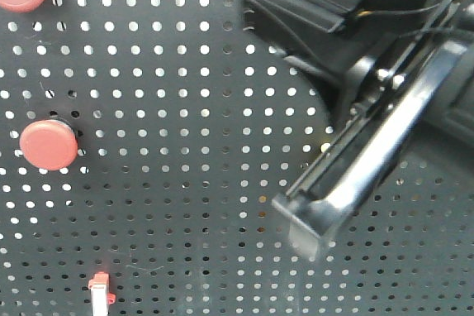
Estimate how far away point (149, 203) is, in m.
0.335
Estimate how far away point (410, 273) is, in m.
0.375
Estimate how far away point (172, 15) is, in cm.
27.1
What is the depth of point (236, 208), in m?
0.341
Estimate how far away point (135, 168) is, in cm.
32.0
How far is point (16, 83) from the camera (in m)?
0.288
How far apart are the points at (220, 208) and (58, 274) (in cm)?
16.1
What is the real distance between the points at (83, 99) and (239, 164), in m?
0.127
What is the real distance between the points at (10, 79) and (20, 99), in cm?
1.6
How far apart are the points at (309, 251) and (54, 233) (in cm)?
22.3
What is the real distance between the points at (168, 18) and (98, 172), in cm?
13.1
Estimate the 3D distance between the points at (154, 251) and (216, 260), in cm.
5.6
